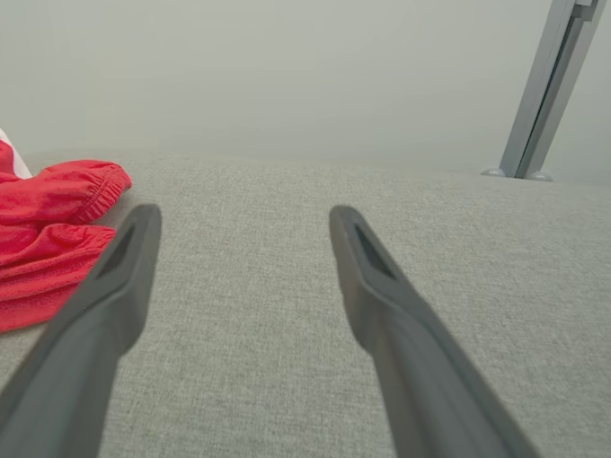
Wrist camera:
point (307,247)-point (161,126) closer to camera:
point (307,247)
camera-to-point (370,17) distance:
60 centimetres
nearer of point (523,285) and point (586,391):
point (586,391)
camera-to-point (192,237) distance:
30 centimetres
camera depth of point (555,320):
26 centimetres
